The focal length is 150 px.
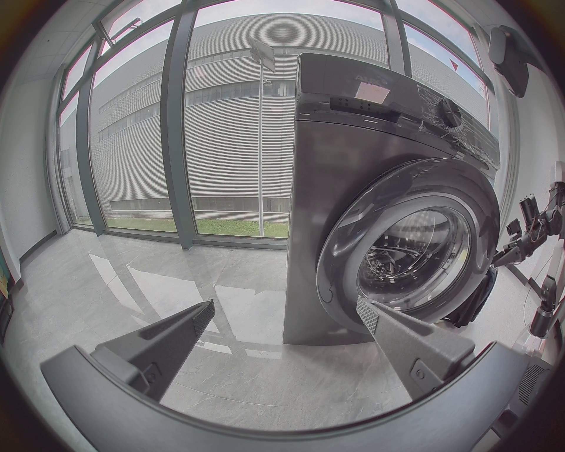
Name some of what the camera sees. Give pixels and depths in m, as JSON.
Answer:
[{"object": "washing machine", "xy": [352, 177], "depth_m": 0.235}]

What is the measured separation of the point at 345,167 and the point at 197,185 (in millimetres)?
1097

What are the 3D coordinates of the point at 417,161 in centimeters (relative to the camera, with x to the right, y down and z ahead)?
(23.8, -11.2, 20.1)

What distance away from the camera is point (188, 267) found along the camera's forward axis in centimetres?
90.6

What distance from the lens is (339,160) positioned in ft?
0.741

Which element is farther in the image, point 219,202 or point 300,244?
point 219,202

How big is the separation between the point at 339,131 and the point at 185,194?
1.143 m

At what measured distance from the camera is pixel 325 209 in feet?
0.869

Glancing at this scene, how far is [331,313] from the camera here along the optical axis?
0.344m

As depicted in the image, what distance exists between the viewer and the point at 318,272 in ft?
0.933

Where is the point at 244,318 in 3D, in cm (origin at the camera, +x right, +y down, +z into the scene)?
(-17.2, 42.6, 62.5)

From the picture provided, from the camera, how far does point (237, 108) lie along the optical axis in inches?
31.24

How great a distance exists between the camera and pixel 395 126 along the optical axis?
0.609 feet

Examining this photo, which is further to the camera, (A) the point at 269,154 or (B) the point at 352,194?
(A) the point at 269,154

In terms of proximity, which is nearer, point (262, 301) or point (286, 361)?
point (286, 361)

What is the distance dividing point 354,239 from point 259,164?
860mm

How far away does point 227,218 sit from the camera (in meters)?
1.133

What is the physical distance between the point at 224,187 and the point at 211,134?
377 mm
